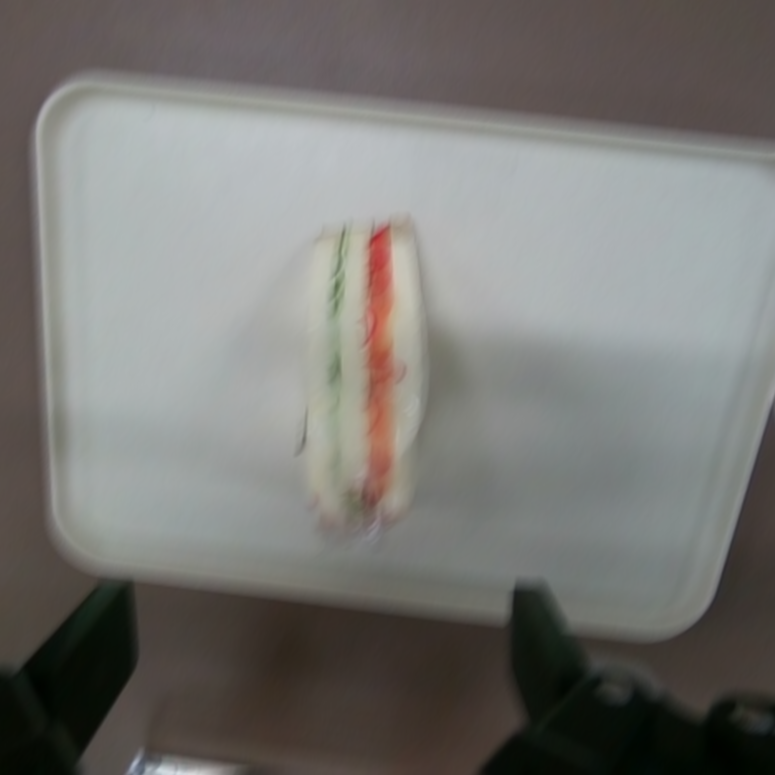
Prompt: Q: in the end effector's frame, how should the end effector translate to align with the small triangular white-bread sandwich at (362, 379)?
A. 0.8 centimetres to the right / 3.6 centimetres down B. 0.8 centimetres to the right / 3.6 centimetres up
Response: B

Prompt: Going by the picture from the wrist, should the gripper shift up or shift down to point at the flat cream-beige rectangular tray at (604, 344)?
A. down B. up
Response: B

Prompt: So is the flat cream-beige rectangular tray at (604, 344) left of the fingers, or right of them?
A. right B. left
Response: A

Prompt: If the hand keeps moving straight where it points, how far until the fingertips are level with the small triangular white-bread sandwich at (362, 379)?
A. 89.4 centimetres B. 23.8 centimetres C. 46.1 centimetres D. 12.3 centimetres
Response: D

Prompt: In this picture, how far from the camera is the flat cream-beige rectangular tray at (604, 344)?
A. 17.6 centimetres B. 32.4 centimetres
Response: B

